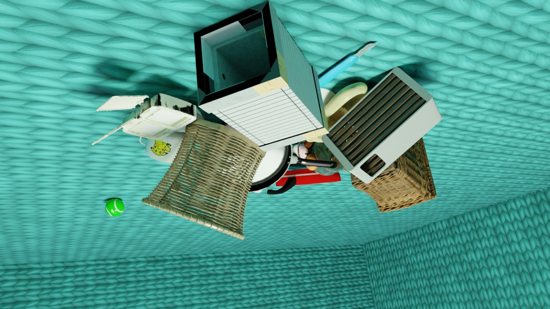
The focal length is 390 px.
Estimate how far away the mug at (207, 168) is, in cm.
113.2
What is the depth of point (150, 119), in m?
0.75
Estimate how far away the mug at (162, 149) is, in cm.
94.2
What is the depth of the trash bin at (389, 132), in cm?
89.3
